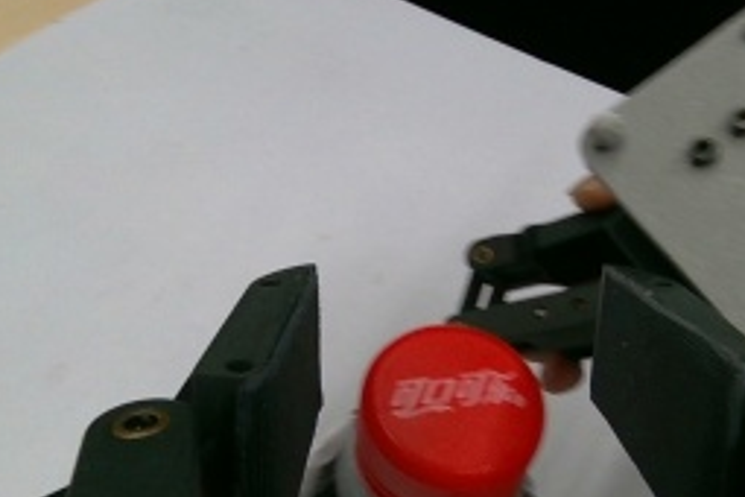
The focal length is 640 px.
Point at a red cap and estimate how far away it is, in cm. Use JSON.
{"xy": [451, 410], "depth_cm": 10.8}
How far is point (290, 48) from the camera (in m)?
0.450
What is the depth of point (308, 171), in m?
0.386
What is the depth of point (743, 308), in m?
0.099
